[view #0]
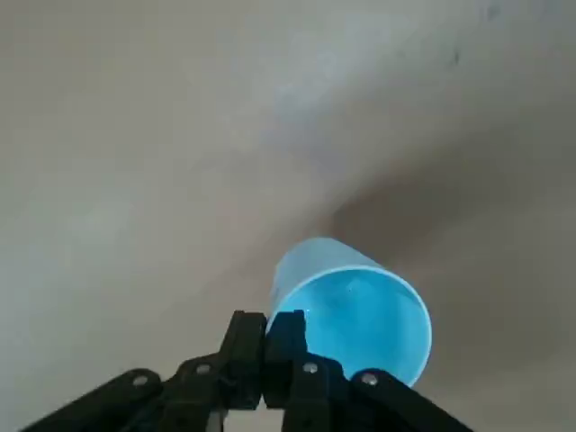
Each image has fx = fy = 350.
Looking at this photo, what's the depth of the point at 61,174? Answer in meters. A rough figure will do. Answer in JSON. {"value_m": 0.34}
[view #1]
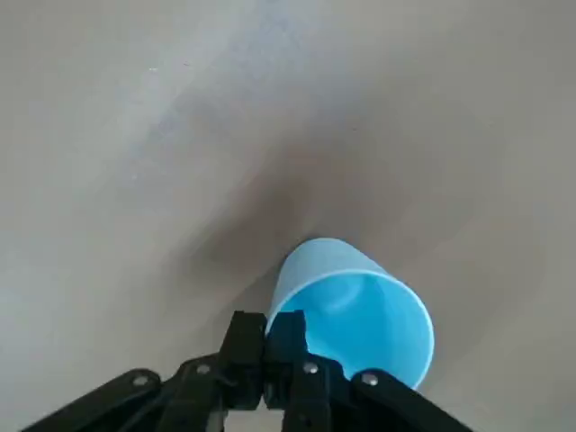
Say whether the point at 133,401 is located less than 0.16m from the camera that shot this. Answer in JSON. {"value": true}
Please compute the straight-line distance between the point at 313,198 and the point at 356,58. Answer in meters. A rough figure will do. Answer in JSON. {"value_m": 0.08}
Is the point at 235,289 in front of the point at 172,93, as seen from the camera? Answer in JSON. {"value": false}
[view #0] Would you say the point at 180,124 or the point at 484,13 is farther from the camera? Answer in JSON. {"value": "point at 180,124"}
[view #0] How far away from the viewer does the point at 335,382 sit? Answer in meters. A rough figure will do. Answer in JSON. {"value_m": 0.10}
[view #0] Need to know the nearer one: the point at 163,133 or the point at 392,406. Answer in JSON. {"value": "point at 392,406"}
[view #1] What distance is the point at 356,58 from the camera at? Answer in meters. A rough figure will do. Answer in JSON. {"value_m": 0.20}
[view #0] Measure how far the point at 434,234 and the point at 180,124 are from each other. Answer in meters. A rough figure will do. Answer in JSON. {"value_m": 0.23}
